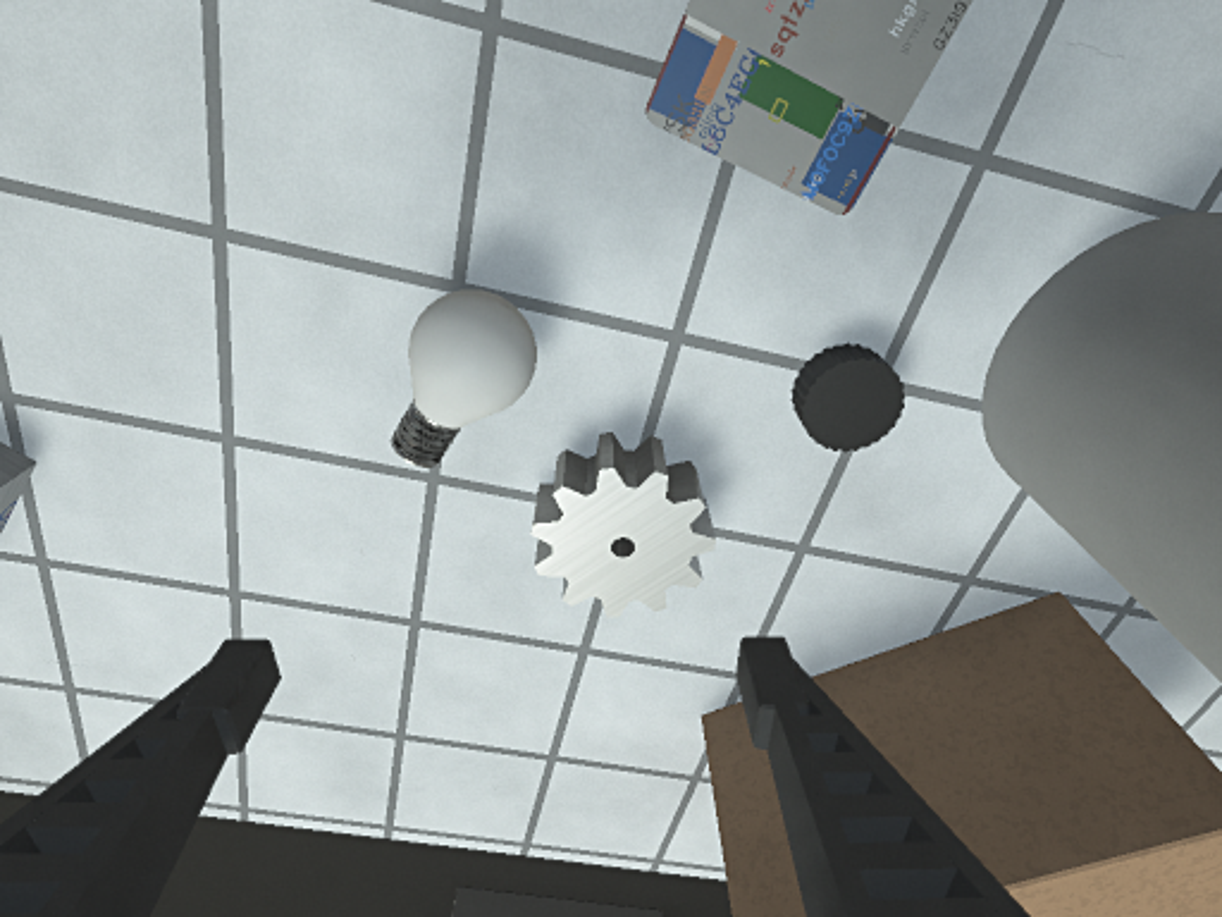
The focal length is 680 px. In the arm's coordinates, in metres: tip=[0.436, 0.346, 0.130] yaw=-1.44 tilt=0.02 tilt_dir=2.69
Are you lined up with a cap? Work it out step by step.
Cap: at (848, 397)
Where the gripper would land: (543, 442)
Gap right in the image ≈ 0.078 m
Gap up in the image ≈ 0.020 m
Image right, in the arm's axes = (cos(yaw), sin(yaw)) = (cos(-1.44), sin(-1.44)) = (0.130, -0.991)
Image up, in the arm's axes = (-sin(yaw), cos(yaw)) = (0.991, 0.130)
Move = gap right × image right + gap up × image up = 0.078 × (0.130, -0.991) + 0.020 × (0.991, 0.130) = (0.030, -0.075) m
Goal = tip + move = (0.436, 0.346) + (0.030, -0.075) = (0.466, 0.271) m
Length of the move = √(0.030² + (-0.075)²) = 0.081 m
Lined up (within 0.02 m)? 0.081 ≥ 0.02, so no
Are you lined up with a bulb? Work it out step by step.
Bulb: at (461, 371)
Where the gripper would land: (543, 442)
Gap right in the image ≈ -0.015 m
Gap up in the image ≈ 0.033 m
Image right, in the arm's axes = (cos(yaw), sin(yaw)) = (cos(-1.44), sin(-1.44)) = (0.130, -0.991)
Image up, in the arm's axes = (-sin(yaw), cos(yaw)) = (0.991, 0.130)
Move = gap right × image right + gap up × image up = -0.015 × (0.130, -0.991) + 0.033 × (0.991, 0.130) = (0.031, 0.019) m
Goal = tip + move = (0.436, 0.346) + (0.031, 0.019) = (0.467, 0.365) m
Length of the move = √(0.031² + 0.019²) = 0.036 m
Lined up (within 0.02 m)? 0.036 ≥ 0.02, so no
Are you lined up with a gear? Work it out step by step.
Gear: at (621, 512)
Where the gripper would land: (543, 442)
Gap right in the image ≈ 0.021 m
Gap up in the image ≈ -0.010 m
Image right, in the arm's axes = (cos(yaw), sin(yaw)) = (cos(-1.44), sin(-1.44)) = (0.130, -0.991)
Image up, in the arm's axes = (-sin(yaw), cos(yaw)) = (0.991, 0.130)
Move = gap right × image right + gap up × image up = 0.021 × (0.130, -0.991) + (-0.010) × (0.991, 0.130) = (-0.007, -0.022) m
Goal = tip + move = (0.436, 0.346) + (-0.007, -0.022) = (0.429, 0.324) m
Length of the move = √((-0.007)² + (-0.022)²) = 0.023 m
Lined up (within 0.02 m)? 0.023 ≥ 0.02, so no
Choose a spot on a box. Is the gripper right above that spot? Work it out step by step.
Box: at (1006, 770)
Where the gripper would land: (543, 442)
Gap right in the image ≈ 0.127 m
Gap up in the image ≈ -0.072 m
Image right, in the arm's axes = (cos(yaw), sin(yaw)) = (cos(-1.44), sin(-1.44)) = (0.130, -0.991)
Image up, in the arm's axes = (-sin(yaw), cos(yaw)) = (0.991, 0.130)
Move = gap right × image right + gap up × image up = 0.127 × (0.130, -0.991) + (-0.072) × (0.991, 0.130) = (-0.055, -0.135) m
Goal = tip + move = (0.436, 0.346) + (-0.055, -0.135) = (0.381, 0.211) m
Length of the move = √((-0.055)² + (-0.135)²) = 0.146 m
Lined up (within 0.02 m)? 0.146 ≥ 0.02, so no
